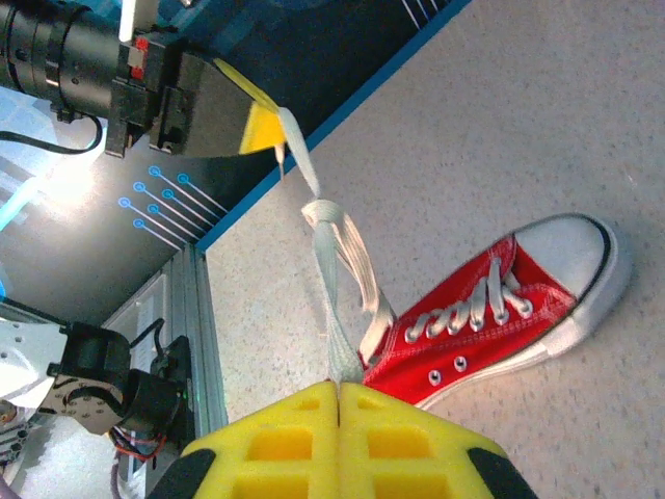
> What's the range from the camera to pixel (225, 42)?
22.1 inches
> What distance separates pixel (649, 449) from the camera?
8.5 inches
> Of pixel (504, 273) and pixel (495, 127), which one is farther from the camera?
Pixel (495, 127)
